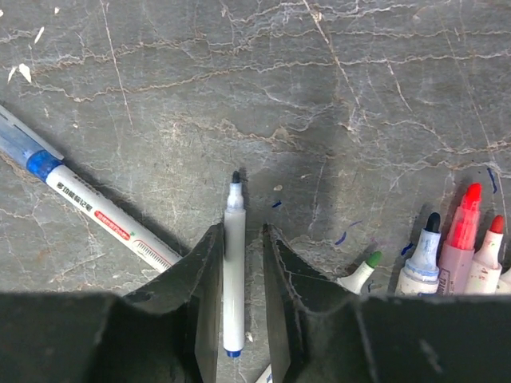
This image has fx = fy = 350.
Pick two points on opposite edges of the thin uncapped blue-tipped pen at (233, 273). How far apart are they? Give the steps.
True size ≈ 8.9 cm
Edges: (233, 357), (234, 171)
Size in the image = sqrt((234 - 233)^2 + (357 - 171)^2) = 186 px
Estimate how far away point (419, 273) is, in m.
0.137
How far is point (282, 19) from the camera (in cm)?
13.3
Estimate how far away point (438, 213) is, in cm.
13.6
